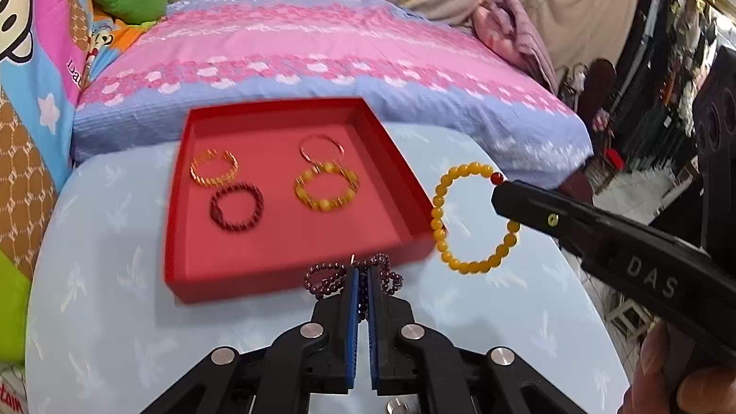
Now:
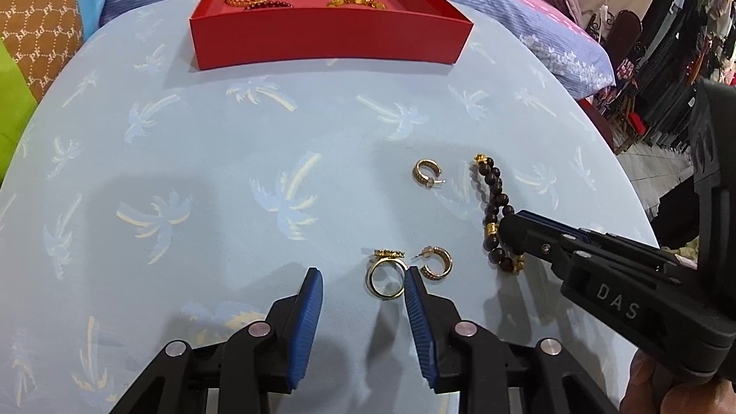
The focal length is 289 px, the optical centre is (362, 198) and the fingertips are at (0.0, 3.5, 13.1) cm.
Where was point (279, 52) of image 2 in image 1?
[258, 291]
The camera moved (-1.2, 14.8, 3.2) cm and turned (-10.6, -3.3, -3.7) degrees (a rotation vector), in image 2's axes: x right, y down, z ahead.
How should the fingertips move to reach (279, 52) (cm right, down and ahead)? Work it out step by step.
In image 1: (258, 291)
Lens distortion: too large to triangulate
Depth ≈ 20.5 cm
Right of the camera ≈ -6.7 cm
Down from the camera ≈ -11.8 cm
Offset = (right, down, depth) − fingertips = (-6.7, -11.8, 20.5) − (0.0, 3.5, 13.1) = (-6.7, -15.3, 7.4) cm
Between the fingers? no
